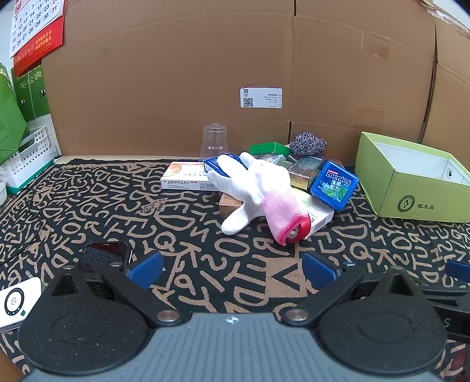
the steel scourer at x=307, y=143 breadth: 0.046 m
